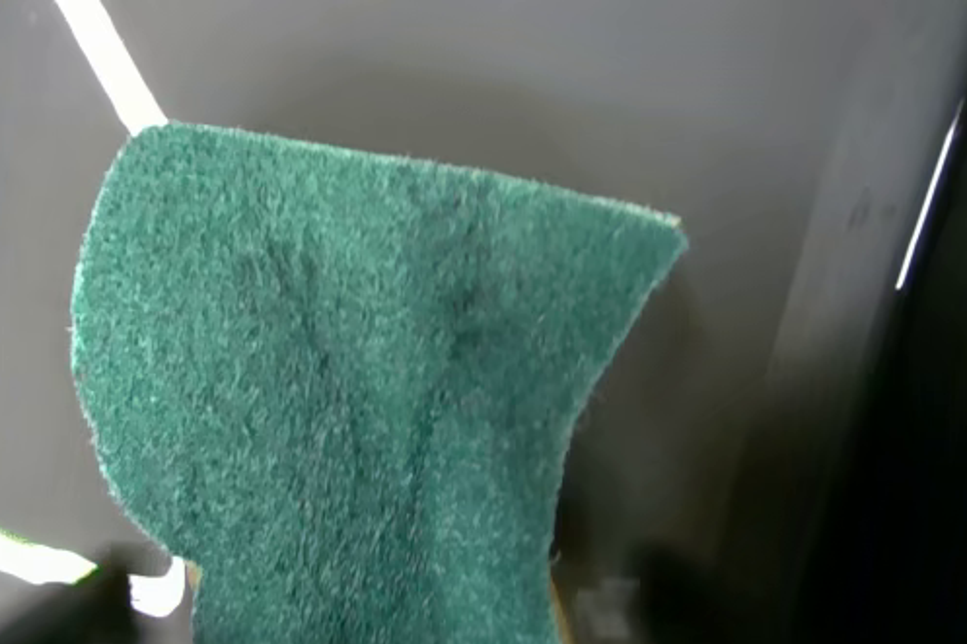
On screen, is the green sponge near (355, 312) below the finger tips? no
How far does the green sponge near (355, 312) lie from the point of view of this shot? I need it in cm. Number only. 7
